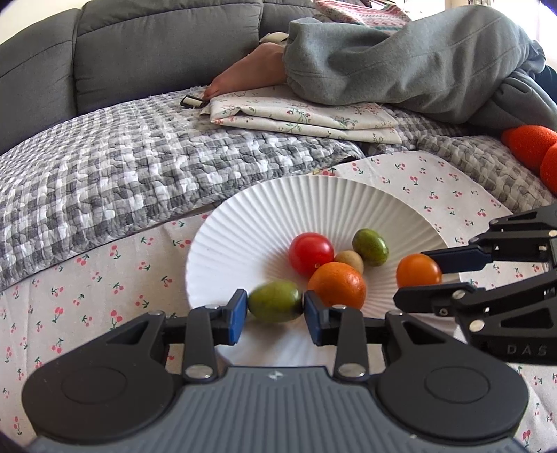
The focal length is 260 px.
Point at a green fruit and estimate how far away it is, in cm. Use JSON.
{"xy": [275, 301], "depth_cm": 14.3}
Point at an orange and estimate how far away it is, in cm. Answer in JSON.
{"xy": [337, 283], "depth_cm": 17.0}
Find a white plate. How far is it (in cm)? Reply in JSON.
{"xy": [240, 246], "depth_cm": 21.4}
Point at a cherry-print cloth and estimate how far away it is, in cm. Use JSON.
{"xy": [59, 308], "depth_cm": 18.2}
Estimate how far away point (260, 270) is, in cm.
21.0
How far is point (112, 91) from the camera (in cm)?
52.3
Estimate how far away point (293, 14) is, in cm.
64.8
